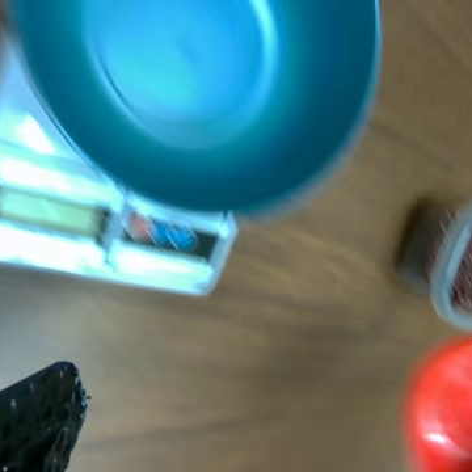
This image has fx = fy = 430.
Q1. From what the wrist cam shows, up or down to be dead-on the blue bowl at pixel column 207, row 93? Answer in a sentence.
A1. The gripper, to aim squarely at the blue bowl at pixel column 207, row 93, must move in the image up.

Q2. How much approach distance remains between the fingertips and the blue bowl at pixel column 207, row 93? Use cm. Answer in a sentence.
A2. The approach depth from the fingertips to the blue bowl at pixel column 207, row 93 is about 18.6 centimetres.

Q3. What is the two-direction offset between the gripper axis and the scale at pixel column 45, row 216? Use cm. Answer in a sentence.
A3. Move the gripper 13.7 centimetres to the left and 2.1 centimetres down.

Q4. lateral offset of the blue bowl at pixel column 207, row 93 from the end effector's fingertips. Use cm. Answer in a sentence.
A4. In the left-right direction, the blue bowl at pixel column 207, row 93 is displaced from the claw by 4.9 centimetres to the left.

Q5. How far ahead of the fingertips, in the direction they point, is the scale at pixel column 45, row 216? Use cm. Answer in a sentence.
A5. The forward distance from the fingertips along the gripper's pointing direction to the scale at pixel column 45, row 216 is 14.5 centimetres.

